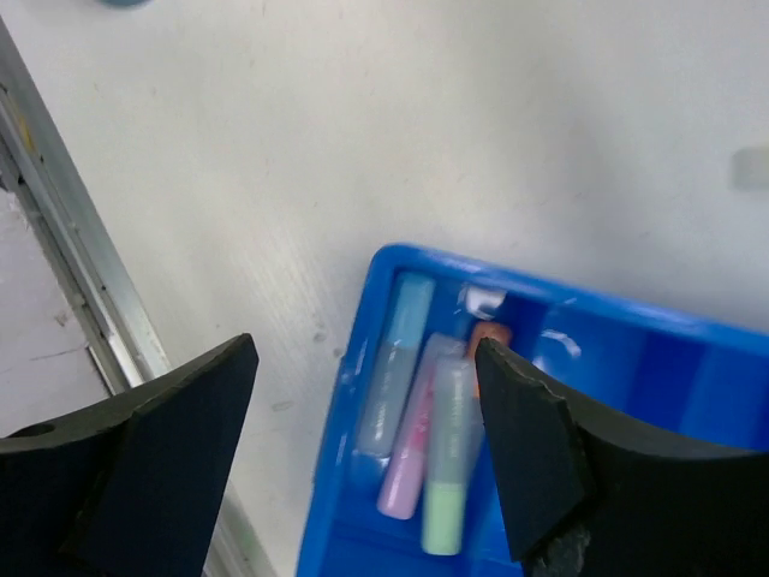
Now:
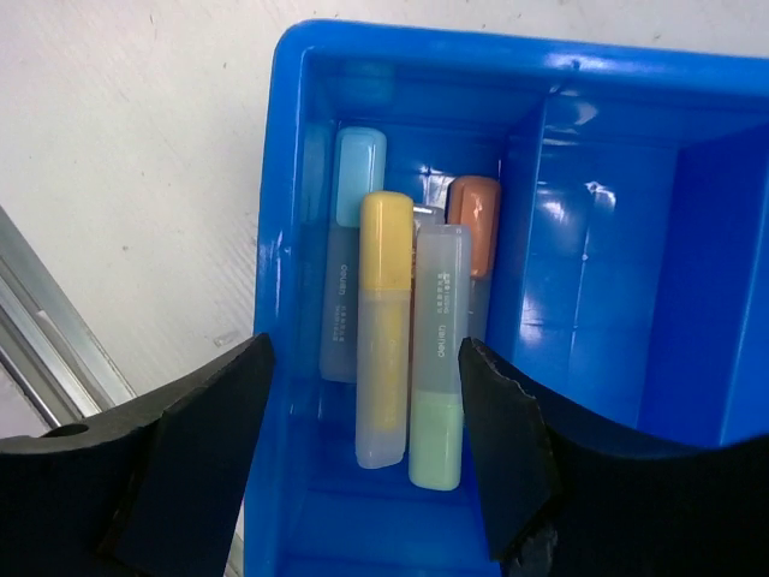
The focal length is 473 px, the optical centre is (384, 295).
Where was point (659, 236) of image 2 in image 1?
[629, 385]
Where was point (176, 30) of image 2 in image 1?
[285, 169]
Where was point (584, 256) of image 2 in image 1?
hidden
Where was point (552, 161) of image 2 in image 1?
[556, 315]
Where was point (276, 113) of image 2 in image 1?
[368, 297]
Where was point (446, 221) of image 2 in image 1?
[466, 353]
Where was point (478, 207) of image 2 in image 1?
hidden
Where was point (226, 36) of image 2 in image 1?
[323, 180]
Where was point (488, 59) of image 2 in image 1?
[518, 285]
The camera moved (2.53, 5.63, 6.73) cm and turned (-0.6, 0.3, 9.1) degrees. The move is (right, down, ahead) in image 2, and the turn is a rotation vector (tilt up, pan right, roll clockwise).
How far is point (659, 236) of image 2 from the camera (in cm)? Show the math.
Match in image 1: (629, 385)
Lens distortion: small
Corrected for the turn = (629, 385) rotated by (0.6, -0.3, -9.1) degrees = (636, 340)
Parallax in y = 340 − 236 = 104 px
Pixels from centre = 340 − 295 = 45 px
Depth = (focal length × move down − pixels from centre × move ahead) / parallax = (473 × 5.63 − 45 × 6.73) / 104 = (2662.99 − 302.85) / 104 = 2360.14 / 104 = 22.7 cm
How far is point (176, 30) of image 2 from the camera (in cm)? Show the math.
Match in image 1: (285, 169)
Lens distortion: small
Corrected for the turn = (285, 169) rotated by (0.6, -0.3, -9.1) degrees = (263, 181)
Parallax in y = 181 − 30 = 151 px
Pixels from centre = 181 − 295 = -114 px
Depth = (focal length × move down − pixels from centre × move ahead) / parallax = (473 × 5.63 − (-114) × 6.73) / 151 = (2662.99 − (-767.22)) / 151 = 3430.21 / 151 = 22.7 cm
